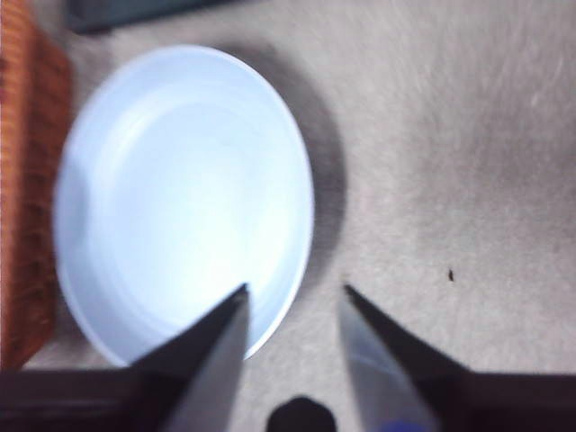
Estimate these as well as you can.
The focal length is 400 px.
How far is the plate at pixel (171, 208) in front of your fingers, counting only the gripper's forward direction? About 147 mm along the axis.
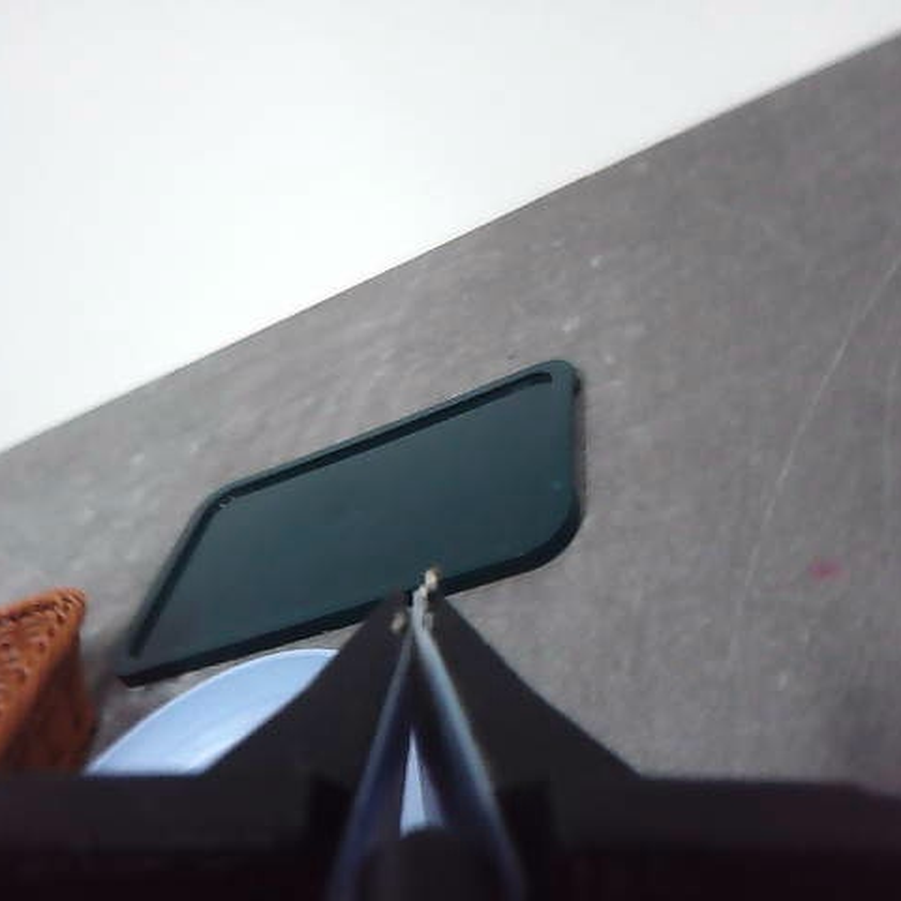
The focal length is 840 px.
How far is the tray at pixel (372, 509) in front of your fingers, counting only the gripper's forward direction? About 302 mm along the axis.
